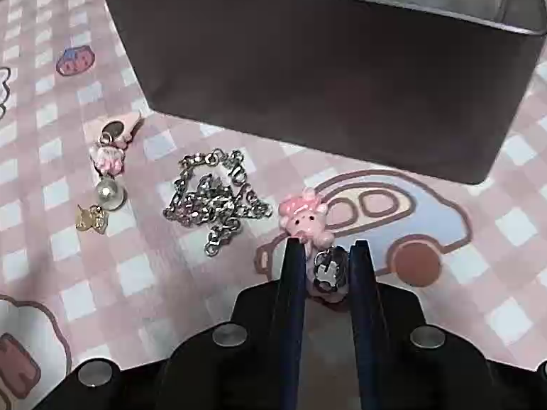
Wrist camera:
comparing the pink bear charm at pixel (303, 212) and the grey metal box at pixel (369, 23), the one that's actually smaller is the pink bear charm.
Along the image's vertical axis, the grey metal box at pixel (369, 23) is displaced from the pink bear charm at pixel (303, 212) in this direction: up.
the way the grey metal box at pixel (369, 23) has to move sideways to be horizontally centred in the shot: left.
